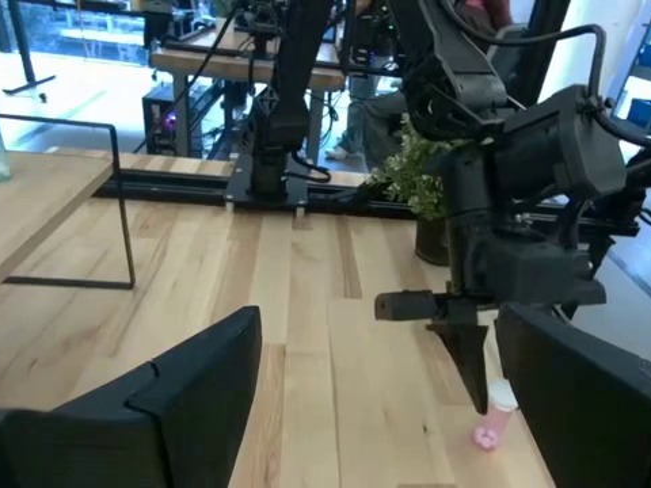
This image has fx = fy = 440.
**Hey, which is nearer the camera, the spot at pixel (x=282, y=454) or the spot at pixel (x=171, y=431)?
A. the spot at pixel (x=282, y=454)
B. the spot at pixel (x=171, y=431)**
B. the spot at pixel (x=171, y=431)

**Less than 0.18 m between the lens and the spot at pixel (x=30, y=164)?
A. No
B. Yes**
A. No

**How far away does the spot at pixel (x=628, y=94) sit from the point where this was shot?
A. 4.125 m
B. 10.256 m
C. 6.505 m
D. 16.172 m**
A. 4.125 m

**Which has more distance from the camera: the spot at pixel (x=265, y=53) or the spot at pixel (x=158, y=157)?
A. the spot at pixel (x=158, y=157)
B. the spot at pixel (x=265, y=53)**
B. the spot at pixel (x=265, y=53)

**i need the depth for the spot at pixel (x=434, y=393)
A. 0.406 m
B. 0.709 m**
A. 0.406 m

**What distance separates the spot at pixel (x=158, y=157) from the spot at pixel (x=171, y=431)?
A. 0.836 m
B. 1.425 m**
A. 0.836 m

